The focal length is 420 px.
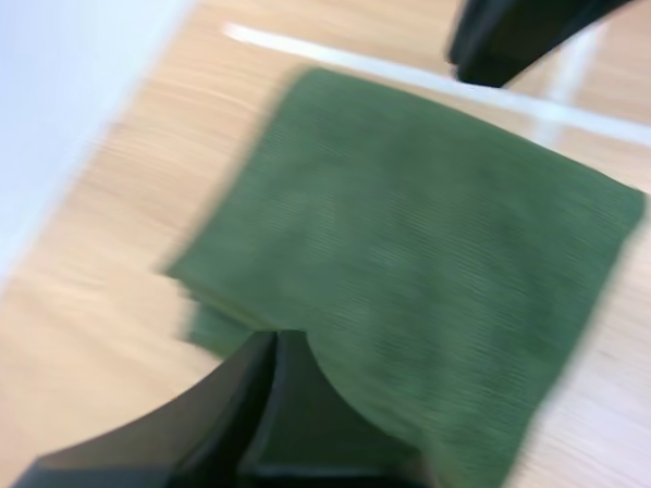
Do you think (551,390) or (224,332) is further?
(224,332)

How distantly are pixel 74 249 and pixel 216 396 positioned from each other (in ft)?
0.709

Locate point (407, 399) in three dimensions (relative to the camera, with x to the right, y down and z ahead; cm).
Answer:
(3.8, 7.3, 19.7)

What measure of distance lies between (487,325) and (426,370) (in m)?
0.036

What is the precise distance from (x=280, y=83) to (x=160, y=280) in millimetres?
139

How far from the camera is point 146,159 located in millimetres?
262

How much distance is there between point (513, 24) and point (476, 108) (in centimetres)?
13.1

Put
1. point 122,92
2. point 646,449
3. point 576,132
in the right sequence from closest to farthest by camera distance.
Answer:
point 646,449 → point 576,132 → point 122,92

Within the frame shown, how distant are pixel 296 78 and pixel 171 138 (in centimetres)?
8.6

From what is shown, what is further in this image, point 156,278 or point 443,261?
point 156,278

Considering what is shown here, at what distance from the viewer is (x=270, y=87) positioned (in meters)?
0.261

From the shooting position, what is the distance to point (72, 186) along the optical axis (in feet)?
0.873

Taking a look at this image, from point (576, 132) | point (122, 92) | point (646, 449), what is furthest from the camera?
point (122, 92)

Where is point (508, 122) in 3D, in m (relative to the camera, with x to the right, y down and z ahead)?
(0.099, -0.066, 0.228)

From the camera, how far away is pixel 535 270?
0.203 m

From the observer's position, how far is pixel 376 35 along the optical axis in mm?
258

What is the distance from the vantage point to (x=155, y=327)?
0.754ft

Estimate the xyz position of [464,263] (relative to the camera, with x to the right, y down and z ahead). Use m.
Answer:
(0.069, 0.010, 0.210)

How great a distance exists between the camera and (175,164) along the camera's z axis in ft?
0.843

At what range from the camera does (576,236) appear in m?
0.205

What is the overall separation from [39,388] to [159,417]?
0.212 metres

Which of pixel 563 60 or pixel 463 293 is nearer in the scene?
pixel 463 293

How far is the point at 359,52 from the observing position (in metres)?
0.257
